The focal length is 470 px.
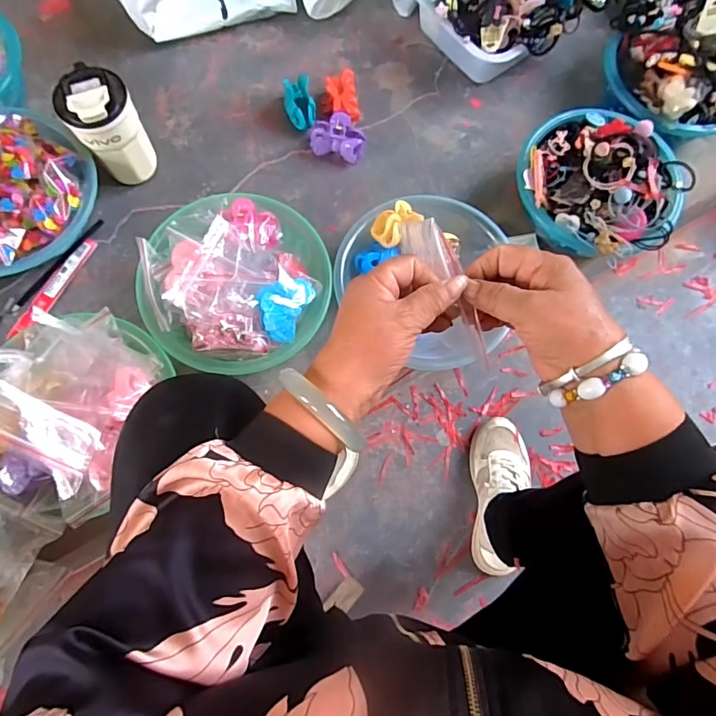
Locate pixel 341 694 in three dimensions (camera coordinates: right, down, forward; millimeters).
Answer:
(-8, 170, 233)

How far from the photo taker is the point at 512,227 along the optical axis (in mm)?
712

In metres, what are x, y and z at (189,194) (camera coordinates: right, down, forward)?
(-0.254, -0.245, 0.706)

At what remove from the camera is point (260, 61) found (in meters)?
0.767

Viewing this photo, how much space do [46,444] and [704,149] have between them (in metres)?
1.069

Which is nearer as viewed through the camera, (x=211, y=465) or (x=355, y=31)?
(x=211, y=465)

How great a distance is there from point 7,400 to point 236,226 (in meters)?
0.318

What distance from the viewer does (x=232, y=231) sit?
0.580 meters

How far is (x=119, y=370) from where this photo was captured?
1.719 feet

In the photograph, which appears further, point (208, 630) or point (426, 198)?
point (426, 198)

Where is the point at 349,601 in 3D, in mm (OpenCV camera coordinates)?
(-13, 375, 711)

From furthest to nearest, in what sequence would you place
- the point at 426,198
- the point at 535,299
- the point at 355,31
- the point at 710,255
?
the point at 710,255 > the point at 355,31 > the point at 426,198 > the point at 535,299

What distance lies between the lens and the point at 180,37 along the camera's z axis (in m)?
0.754

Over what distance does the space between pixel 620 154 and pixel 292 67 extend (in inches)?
20.26

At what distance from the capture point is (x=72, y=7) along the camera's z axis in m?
0.789

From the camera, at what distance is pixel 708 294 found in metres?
0.930

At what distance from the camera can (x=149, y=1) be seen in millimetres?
681

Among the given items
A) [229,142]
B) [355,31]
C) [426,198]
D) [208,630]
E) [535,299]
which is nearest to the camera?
[208,630]

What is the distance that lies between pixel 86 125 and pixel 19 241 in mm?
170

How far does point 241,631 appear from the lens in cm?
27.4

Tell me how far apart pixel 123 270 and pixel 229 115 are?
0.294 m

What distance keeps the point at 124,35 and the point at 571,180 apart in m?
0.738
